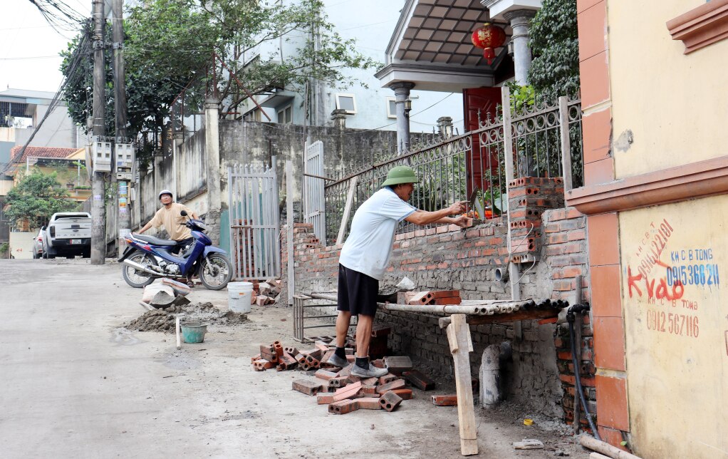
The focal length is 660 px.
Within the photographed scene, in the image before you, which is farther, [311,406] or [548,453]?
[311,406]

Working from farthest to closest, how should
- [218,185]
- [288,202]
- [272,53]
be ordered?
1. [272,53]
2. [218,185]
3. [288,202]

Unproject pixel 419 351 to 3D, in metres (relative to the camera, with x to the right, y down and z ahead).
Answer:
(0.55, 1.20, 6.50)

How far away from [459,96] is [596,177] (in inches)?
689

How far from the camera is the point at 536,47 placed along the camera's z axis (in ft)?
26.4

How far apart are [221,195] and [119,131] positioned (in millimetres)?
5345

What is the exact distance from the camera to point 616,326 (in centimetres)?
394

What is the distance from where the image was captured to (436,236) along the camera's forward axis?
6.24m

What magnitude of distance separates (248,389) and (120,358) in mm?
1764

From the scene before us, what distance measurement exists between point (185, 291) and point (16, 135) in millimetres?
38842

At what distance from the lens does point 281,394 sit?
17.7 feet

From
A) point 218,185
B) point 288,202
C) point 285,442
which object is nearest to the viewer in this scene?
point 285,442

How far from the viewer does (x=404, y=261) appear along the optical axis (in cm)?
684

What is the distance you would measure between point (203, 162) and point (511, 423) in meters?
12.4

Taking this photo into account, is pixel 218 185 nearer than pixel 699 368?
No

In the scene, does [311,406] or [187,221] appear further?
[187,221]

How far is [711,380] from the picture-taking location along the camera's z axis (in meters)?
3.28

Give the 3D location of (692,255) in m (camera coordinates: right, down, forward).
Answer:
(1.70, 0.13, 3.41)

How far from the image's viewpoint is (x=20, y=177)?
1406 inches

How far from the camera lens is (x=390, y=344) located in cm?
708

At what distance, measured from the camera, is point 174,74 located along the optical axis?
1917 centimetres

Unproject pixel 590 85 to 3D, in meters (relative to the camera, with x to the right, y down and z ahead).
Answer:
(1.44, -0.92, 4.19)

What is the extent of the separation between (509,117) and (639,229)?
1.69 meters
